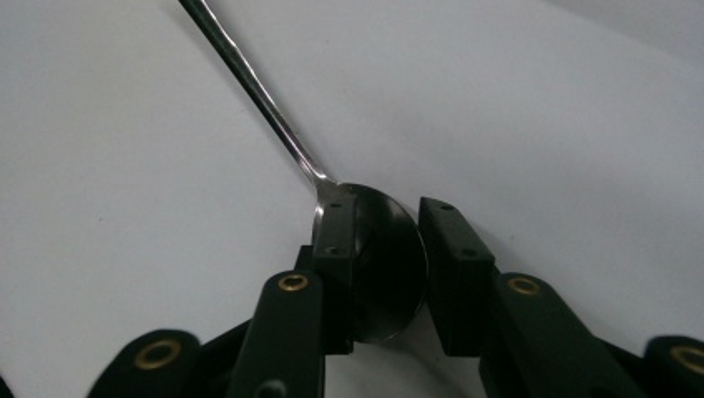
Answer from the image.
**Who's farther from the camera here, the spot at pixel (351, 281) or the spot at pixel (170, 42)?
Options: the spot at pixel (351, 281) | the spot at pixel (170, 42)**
the spot at pixel (170, 42)

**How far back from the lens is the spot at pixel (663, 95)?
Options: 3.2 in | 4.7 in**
4.7 in

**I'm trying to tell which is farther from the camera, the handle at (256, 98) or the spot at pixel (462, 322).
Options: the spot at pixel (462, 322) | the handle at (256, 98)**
the handle at (256, 98)

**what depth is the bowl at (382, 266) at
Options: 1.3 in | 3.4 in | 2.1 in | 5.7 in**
3.4 in

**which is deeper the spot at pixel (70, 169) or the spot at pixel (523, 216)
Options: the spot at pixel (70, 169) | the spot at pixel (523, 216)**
the spot at pixel (70, 169)

